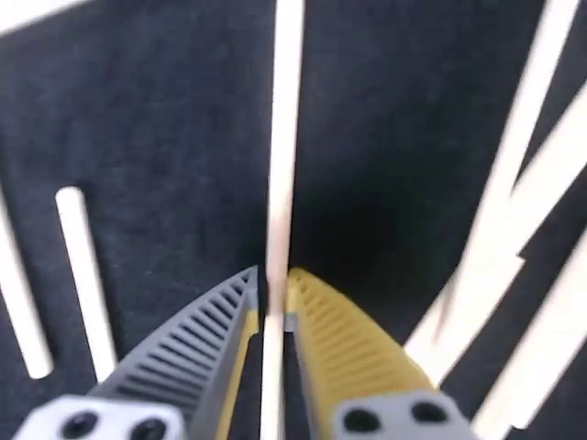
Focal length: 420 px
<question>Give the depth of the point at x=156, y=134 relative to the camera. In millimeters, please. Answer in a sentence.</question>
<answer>The point at x=156, y=134 sits 121 millimeters from the camera.</answer>
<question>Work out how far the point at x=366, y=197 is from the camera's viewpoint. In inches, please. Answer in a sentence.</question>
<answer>Measured from the camera, the point at x=366, y=197 is 5.0 inches away.</answer>
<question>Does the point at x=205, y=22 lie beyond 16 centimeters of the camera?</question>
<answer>Nope.</answer>
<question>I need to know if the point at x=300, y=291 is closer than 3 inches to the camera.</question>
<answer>Nope.</answer>
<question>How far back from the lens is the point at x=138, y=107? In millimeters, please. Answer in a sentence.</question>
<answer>The distance between the lens and the point at x=138, y=107 is 117 millimeters.</answer>
